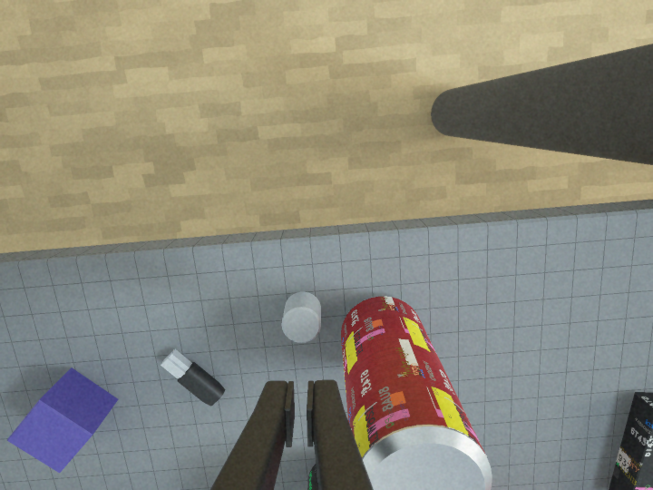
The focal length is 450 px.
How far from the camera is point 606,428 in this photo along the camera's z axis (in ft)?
1.050

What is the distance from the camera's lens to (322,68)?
2.793 ft

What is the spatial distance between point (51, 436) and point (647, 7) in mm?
1094

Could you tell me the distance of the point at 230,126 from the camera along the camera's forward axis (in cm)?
87.9

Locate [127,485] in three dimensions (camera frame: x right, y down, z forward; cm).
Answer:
(-14.6, 17.6, 32.9)

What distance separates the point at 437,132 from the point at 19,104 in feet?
2.671

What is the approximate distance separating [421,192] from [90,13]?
2.332ft

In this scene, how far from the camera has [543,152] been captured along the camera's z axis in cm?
89.9

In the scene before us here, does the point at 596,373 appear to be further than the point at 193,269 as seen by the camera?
Yes

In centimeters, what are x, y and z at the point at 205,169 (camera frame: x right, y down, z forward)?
(-24.4, -15.2, 90.1)

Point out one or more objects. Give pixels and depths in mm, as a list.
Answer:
- cylinder (302, 318): 265 mm
- plug (193, 377): 293 mm
- cube (63, 420): 270 mm
- can (405, 404): 179 mm

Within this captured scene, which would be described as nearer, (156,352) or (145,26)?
(156,352)

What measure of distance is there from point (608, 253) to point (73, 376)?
1.170ft

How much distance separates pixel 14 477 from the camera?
32.7cm

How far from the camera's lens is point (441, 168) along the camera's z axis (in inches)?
35.63

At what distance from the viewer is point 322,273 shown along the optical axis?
11.26 inches

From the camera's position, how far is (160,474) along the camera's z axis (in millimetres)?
327

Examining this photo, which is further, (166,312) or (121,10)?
(121,10)
